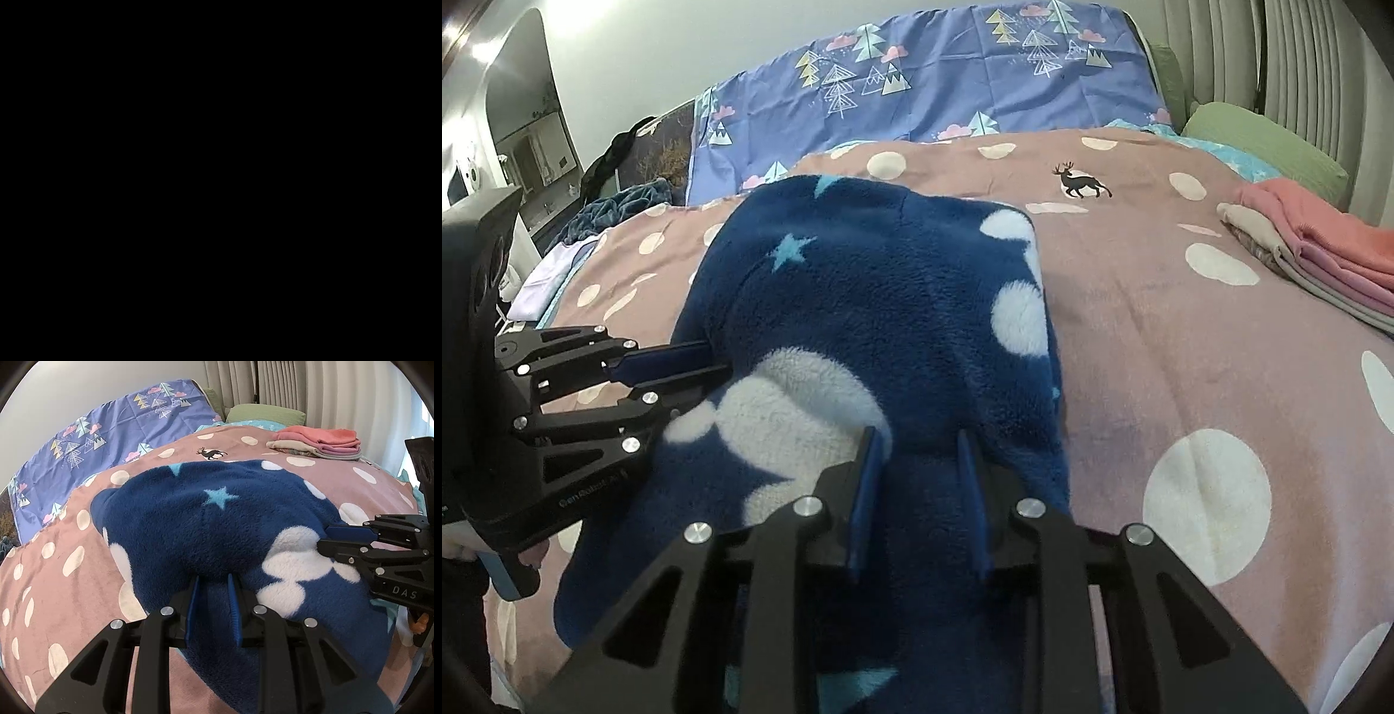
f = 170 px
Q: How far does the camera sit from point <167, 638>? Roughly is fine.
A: 6 cm.
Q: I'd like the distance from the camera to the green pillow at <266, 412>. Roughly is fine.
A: 75 cm.
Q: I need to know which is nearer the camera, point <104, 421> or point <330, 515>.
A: Point <330, 515>.
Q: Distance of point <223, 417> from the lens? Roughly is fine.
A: 106 cm.
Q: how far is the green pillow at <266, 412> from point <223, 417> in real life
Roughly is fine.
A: 43 cm.
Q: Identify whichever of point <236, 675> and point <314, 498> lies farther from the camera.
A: Point <314, 498>.
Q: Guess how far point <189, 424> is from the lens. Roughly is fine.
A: 84 cm.
